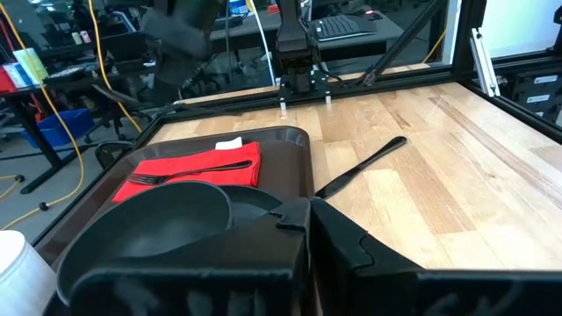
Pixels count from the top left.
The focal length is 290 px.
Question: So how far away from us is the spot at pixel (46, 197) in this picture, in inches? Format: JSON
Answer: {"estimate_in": 84.0}

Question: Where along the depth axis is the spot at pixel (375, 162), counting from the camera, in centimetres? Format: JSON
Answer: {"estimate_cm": 43.6}

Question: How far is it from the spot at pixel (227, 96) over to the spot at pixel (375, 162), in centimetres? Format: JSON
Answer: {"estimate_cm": 49.8}

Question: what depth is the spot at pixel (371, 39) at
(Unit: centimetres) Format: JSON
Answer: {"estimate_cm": 89.7}

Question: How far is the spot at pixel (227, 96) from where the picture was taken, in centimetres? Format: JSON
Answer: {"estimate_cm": 79.2}

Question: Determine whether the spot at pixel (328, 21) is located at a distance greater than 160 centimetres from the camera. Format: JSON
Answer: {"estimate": false}

